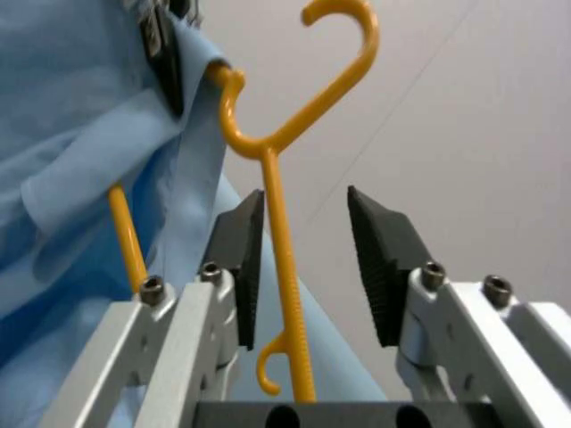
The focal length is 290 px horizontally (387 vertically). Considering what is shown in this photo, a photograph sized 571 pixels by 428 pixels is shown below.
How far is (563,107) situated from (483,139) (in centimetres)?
16.5

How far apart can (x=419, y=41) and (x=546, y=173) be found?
0.36 m

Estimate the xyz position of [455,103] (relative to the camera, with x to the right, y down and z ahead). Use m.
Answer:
(0.416, -0.201, 0.684)

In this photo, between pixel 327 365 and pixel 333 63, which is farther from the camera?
pixel 333 63

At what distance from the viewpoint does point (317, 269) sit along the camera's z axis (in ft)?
2.11

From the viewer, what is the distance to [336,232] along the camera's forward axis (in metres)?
0.66

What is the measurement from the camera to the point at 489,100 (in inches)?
26.02

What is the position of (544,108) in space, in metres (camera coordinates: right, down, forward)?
(0.579, -0.177, 0.626)

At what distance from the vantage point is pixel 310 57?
813 mm

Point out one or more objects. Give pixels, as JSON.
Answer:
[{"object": "yellow hanger", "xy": [260, 147]}]

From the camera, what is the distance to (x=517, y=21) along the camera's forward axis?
2.155 feet

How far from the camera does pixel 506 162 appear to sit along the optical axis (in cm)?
62.3

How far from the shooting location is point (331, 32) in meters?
0.83

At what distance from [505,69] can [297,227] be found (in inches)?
21.90

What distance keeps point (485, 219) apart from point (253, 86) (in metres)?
0.62

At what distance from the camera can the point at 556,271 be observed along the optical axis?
54.5cm
